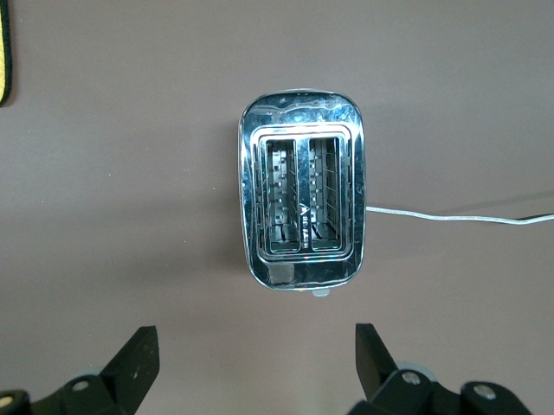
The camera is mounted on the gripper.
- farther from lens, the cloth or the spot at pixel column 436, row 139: No cloth in this image
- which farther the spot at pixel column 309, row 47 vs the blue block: No blue block in this image
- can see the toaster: Yes
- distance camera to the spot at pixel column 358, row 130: 396 mm
